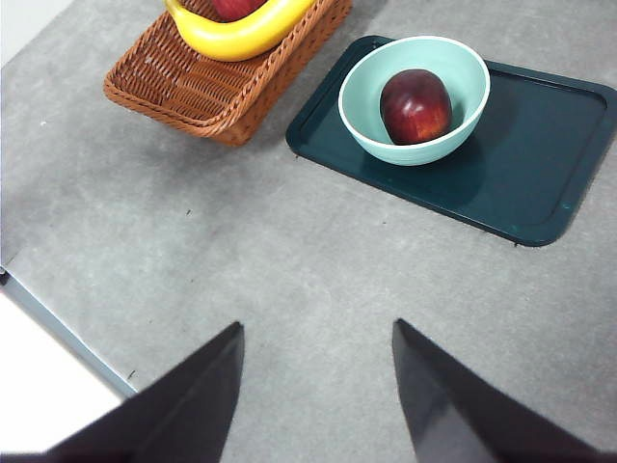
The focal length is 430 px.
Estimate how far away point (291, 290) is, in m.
0.364
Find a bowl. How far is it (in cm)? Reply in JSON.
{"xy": [466, 72], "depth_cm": 36.3}
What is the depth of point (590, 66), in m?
0.387
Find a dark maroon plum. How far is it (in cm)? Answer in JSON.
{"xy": [415, 107], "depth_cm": 34.7}
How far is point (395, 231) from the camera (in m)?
0.365
